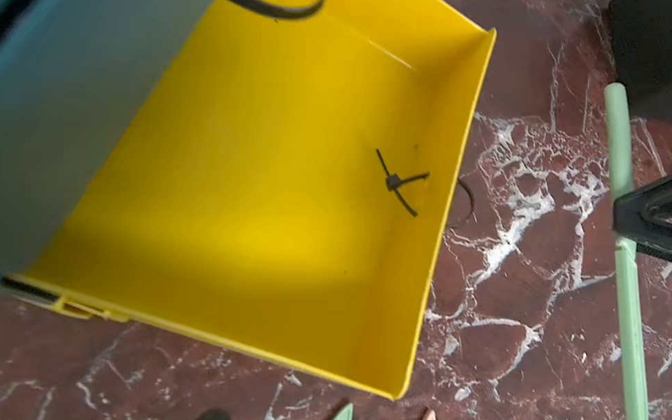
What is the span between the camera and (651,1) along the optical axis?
39.6 cm

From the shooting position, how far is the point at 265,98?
0.873ft

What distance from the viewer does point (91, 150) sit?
150 millimetres

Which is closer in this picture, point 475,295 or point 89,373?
point 89,373

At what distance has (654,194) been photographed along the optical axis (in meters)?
0.186

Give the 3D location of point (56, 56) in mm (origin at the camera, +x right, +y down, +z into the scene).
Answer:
(-54, -30, 110)

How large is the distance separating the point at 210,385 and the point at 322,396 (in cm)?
6.4

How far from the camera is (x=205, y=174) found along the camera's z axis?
25.0 centimetres

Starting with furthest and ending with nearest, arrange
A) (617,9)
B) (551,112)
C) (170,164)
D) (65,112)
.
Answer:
(617,9) → (551,112) → (170,164) → (65,112)

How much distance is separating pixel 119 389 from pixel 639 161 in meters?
0.467

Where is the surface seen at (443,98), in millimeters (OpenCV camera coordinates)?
(67, -65, 277)

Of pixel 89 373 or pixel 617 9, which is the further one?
pixel 617 9

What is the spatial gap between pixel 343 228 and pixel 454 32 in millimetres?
123

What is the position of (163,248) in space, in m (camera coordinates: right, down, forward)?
(-0.073, 0.015, 0.238)

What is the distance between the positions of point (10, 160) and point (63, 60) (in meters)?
0.022

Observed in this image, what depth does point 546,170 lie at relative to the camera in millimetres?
395

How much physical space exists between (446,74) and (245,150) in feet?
0.422

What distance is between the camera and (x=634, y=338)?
0.195 metres

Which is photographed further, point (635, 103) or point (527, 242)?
point (635, 103)

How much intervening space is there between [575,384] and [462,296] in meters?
0.120

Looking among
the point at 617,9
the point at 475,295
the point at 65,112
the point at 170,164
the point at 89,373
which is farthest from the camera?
the point at 617,9

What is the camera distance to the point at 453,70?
0.278m

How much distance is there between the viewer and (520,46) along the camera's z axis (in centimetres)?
42.1
